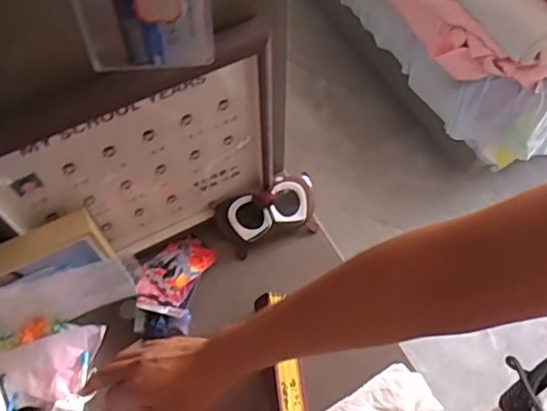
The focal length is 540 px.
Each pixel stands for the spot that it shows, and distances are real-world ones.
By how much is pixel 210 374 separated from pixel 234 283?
199mm

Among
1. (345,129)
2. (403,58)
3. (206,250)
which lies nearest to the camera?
(206,250)

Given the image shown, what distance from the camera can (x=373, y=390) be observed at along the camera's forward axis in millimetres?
580

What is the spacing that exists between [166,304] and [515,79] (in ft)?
2.731

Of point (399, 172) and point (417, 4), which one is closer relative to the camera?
point (417, 4)

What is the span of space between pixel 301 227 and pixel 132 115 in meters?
0.277

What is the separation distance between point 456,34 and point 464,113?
6.33 inches

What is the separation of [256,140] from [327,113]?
1.009m

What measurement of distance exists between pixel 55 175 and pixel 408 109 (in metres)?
1.117

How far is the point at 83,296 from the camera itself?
24.10 inches

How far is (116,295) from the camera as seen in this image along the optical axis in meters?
0.623

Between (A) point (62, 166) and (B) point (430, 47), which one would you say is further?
(B) point (430, 47)

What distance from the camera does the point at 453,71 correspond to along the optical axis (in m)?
1.141

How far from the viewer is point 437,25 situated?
1.118 m

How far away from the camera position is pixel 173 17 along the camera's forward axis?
1.125 feet

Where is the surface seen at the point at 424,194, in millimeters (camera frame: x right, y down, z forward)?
(391, -28, 1407)

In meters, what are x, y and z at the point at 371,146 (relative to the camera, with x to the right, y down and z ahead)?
(0.277, -0.167, 1.535)

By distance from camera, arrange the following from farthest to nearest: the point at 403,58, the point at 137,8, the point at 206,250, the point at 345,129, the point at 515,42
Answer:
the point at 345,129 > the point at 403,58 > the point at 515,42 > the point at 206,250 > the point at 137,8

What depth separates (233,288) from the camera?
65.7 cm

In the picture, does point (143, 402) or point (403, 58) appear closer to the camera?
point (143, 402)

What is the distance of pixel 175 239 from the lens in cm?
69.8

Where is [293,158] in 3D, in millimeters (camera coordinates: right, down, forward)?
(54, -129, 1480)

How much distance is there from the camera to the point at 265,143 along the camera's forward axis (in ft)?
2.034
